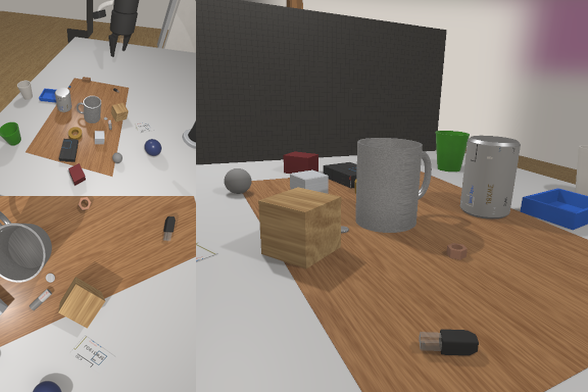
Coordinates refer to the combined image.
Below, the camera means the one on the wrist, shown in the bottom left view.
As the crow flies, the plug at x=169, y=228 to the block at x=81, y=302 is 20.3 centimetres.
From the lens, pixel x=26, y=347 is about 47.7 centimetres away.
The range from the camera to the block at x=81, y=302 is 39.8 centimetres.
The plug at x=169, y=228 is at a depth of 42.6 centimetres.
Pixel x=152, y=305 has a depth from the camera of 47.9 centimetres.
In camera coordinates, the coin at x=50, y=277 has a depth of 43.8 centimetres.
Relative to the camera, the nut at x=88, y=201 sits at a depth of 40.1 centimetres.
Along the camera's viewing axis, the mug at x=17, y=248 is 41.4 centimetres out.
